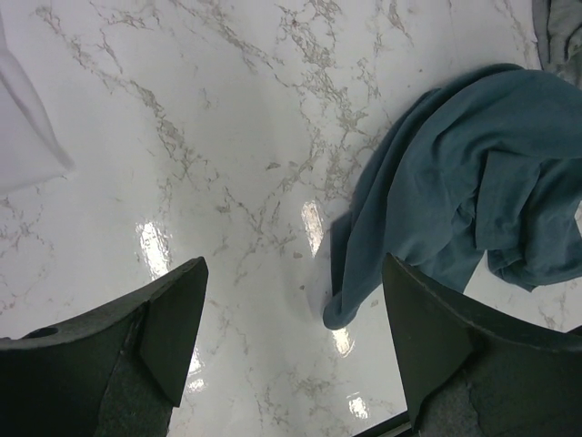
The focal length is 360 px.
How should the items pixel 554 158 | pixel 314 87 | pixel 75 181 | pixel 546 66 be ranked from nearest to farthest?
pixel 75 181 < pixel 314 87 < pixel 554 158 < pixel 546 66

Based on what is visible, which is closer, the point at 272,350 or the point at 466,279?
the point at 272,350

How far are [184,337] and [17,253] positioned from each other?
257 mm

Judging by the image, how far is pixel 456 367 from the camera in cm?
7.9

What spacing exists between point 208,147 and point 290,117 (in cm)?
8.4

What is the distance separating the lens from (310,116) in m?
0.35

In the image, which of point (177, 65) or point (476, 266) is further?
point (476, 266)

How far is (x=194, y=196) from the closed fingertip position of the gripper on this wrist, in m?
0.20

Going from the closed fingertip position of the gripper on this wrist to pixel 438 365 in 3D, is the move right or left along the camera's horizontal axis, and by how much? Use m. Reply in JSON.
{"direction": "right", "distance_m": 0.038}

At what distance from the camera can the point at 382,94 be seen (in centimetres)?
37.3

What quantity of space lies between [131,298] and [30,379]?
0.156ft

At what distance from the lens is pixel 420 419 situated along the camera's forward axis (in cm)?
10.3

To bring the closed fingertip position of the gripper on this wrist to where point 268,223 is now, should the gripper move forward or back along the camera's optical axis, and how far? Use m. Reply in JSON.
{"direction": "forward", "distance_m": 0.199}

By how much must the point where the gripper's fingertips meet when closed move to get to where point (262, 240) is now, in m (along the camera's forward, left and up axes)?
(0.199, 0.031, -0.002)

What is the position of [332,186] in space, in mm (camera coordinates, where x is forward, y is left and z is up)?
(365, -37, 34)

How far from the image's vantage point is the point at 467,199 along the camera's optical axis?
396mm

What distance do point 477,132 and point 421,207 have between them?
116 millimetres

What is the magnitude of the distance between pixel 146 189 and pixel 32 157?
0.281ft

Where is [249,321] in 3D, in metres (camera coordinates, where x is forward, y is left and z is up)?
(0.350, 0.046, -0.100)

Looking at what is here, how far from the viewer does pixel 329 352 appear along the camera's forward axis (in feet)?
1.24

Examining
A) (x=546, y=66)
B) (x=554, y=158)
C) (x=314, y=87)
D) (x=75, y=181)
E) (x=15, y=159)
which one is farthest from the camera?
(x=546, y=66)

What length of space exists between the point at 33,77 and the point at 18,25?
0.04 metres

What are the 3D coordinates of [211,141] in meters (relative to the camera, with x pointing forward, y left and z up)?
(0.328, 0.078, 0.072)

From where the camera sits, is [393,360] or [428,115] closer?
[428,115]

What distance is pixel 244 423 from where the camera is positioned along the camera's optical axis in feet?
1.17

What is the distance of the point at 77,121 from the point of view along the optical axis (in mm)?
296

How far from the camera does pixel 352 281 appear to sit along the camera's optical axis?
32.3 cm
